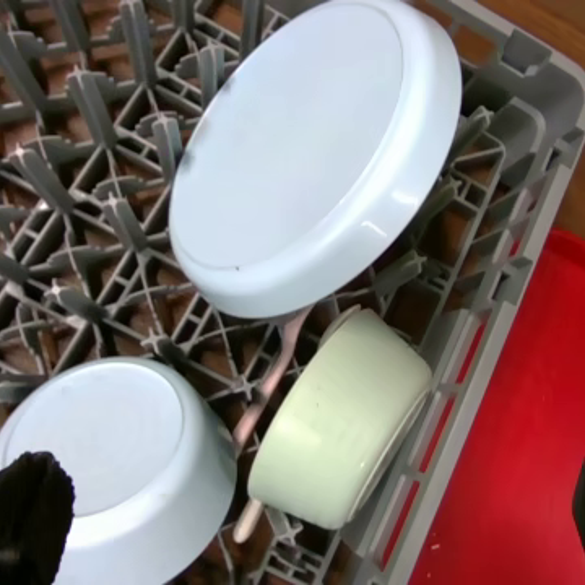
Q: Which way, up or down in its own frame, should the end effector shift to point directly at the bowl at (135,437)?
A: down
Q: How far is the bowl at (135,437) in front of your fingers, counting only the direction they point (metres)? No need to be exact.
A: ~0.12 metres
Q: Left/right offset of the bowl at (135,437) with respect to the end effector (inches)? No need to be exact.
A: left 3 inches
